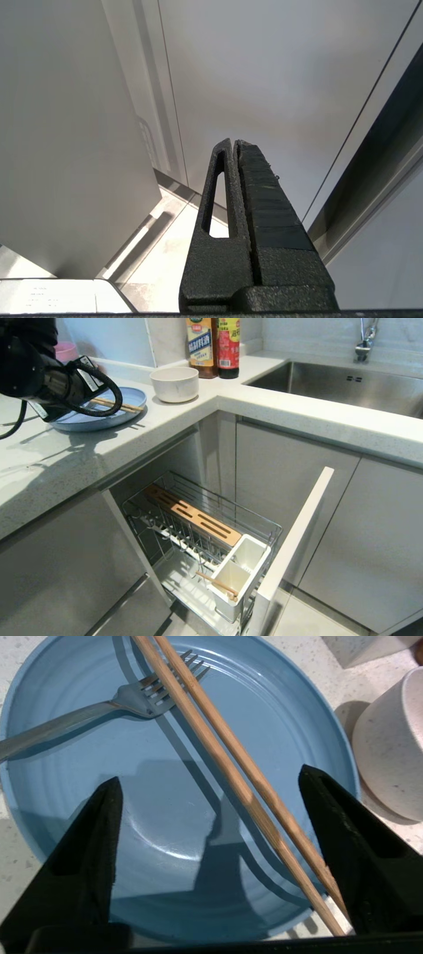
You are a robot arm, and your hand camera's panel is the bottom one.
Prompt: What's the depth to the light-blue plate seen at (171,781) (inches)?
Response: 7.2 inches from the camera.

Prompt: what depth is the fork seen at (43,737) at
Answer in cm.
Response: Somewhere near 14.9 centimetres.

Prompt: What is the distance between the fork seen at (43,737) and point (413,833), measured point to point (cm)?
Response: I get 28.5 centimetres.

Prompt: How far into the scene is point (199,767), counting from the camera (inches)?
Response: It's 7.6 inches away.

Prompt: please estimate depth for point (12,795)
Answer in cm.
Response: Somewhere near 12.8 centimetres.

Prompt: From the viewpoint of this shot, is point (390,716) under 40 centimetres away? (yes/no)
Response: yes

